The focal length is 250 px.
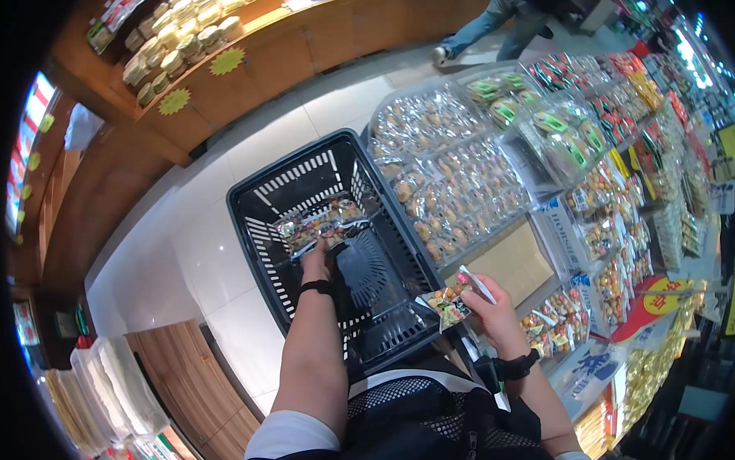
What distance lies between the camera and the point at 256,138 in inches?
51.63

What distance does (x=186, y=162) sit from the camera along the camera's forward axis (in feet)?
4.073

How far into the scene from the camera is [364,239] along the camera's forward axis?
0.705 meters

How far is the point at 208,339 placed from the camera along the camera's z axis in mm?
1107

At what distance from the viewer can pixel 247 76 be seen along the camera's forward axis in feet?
3.358

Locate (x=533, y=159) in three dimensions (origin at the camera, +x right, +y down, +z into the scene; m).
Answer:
(0.401, -0.174, 0.493)

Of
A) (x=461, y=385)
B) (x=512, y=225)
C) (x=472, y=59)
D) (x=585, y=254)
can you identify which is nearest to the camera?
(x=461, y=385)

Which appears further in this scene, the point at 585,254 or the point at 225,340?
the point at 225,340

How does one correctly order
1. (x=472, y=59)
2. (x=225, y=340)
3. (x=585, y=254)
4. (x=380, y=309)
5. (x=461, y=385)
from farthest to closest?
1. (x=472, y=59)
2. (x=225, y=340)
3. (x=380, y=309)
4. (x=585, y=254)
5. (x=461, y=385)

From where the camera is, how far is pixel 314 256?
0.541 meters

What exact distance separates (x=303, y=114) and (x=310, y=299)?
1257 millimetres

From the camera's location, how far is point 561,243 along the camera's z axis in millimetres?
451

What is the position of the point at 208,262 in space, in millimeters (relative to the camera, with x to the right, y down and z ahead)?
(-929, 186, 1235)

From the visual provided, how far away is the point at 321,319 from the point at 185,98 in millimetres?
1211

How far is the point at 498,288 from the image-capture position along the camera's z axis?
0.358 meters

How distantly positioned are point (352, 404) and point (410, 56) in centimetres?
186.6

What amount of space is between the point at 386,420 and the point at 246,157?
1432 millimetres

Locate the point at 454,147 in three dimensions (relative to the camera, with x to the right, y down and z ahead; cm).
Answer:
(18.7, -18.0, 49.6)

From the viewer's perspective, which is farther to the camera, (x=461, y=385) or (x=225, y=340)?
(x=225, y=340)

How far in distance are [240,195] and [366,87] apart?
1207 millimetres

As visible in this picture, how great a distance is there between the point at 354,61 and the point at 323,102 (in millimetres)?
382

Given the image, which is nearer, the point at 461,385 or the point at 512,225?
the point at 461,385

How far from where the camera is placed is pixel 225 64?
84.4 centimetres
